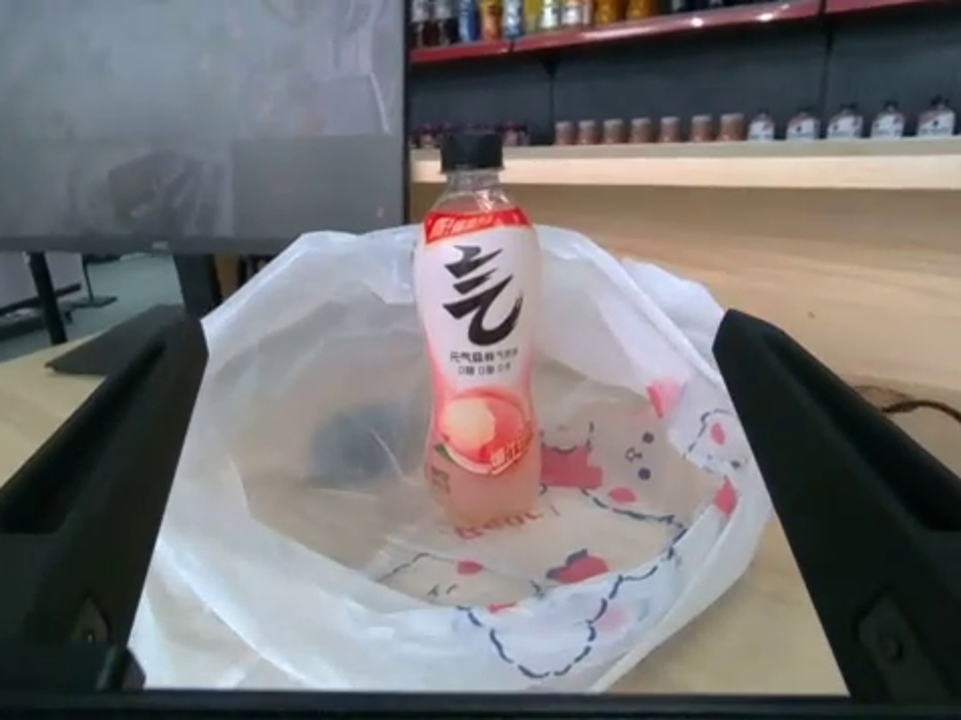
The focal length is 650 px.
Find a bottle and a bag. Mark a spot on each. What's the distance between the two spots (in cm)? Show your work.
Bottle: at (475, 244), depth ≈ 31.0 cm
Bag: at (320, 590), depth ≈ 28.9 cm
Gap across the image ≈ 17.2 cm
Depth gap = 31.0 − 28.9 = 2.1 cm
Total distance = √(gap across the image² + depth gap²) = √(17.2² + 2.1²) = 17.3 cm
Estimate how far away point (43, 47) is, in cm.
62.0
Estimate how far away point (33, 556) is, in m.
0.069
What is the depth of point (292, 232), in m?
0.592
